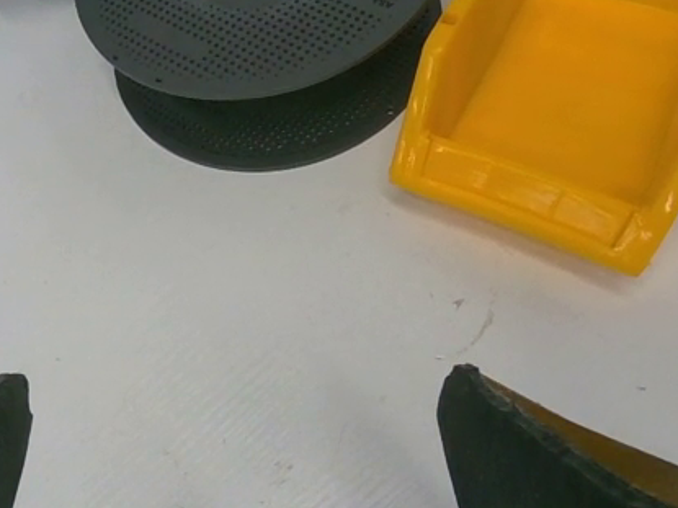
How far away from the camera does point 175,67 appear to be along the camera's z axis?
0.343 metres

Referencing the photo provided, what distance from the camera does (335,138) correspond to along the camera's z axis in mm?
396

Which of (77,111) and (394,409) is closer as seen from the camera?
(394,409)

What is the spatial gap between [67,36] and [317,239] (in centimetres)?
22.8

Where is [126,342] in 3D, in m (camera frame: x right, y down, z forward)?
(-0.110, 0.045, 0.352)

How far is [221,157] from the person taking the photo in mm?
396

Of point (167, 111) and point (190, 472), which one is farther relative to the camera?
point (167, 111)

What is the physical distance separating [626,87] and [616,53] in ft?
0.076

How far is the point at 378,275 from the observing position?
0.359 meters

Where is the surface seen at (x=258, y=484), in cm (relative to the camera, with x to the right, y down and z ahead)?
(-3.7, 10.6, 31.6)

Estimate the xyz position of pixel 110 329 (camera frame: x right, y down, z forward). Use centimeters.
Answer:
(-12.0, 3.9, 35.5)

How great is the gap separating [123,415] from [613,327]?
23.5 cm

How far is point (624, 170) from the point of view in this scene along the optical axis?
1.222 feet

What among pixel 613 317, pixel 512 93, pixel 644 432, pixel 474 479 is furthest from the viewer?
pixel 512 93

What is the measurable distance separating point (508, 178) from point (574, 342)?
8.1cm

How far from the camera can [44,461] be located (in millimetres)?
326

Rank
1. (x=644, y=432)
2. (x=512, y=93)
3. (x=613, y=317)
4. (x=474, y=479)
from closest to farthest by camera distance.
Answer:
1. (x=474, y=479)
2. (x=644, y=432)
3. (x=613, y=317)
4. (x=512, y=93)

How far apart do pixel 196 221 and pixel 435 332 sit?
14.0 cm

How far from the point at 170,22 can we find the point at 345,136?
0.362 feet

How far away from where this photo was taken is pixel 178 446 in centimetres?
32.6

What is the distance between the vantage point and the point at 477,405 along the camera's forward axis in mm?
129

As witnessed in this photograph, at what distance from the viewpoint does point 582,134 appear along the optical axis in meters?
0.384
